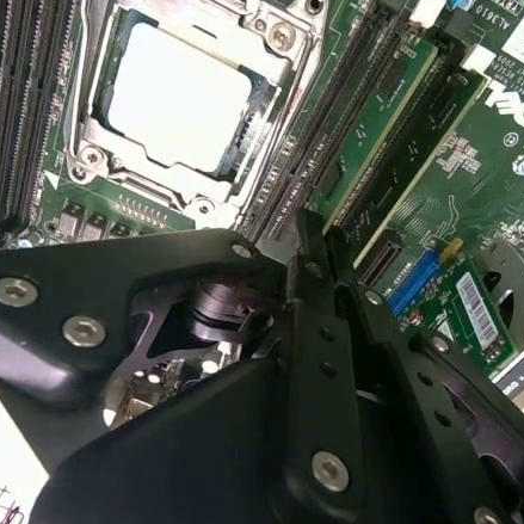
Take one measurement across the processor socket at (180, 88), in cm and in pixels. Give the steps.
Real span ≈ 7.1 cm
Endpoints: (94, 67), (292, 116)
Span in pixels = sqrt((292 - 94)^2 + (116 - 67)^2) = 204 px
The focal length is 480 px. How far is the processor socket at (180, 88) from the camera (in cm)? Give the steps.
Distance from the camera = focal length * real span / span in pixels = 480 * 7.1 / 204 = 16.7 cm
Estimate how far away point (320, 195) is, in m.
0.179
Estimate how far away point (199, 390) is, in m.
0.079
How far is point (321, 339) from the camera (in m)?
0.095
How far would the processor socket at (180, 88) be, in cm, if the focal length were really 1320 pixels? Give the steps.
Distance from the camera = focal length * real span / span in pixels = 1320 * 7.1 / 204 = 45.9 cm
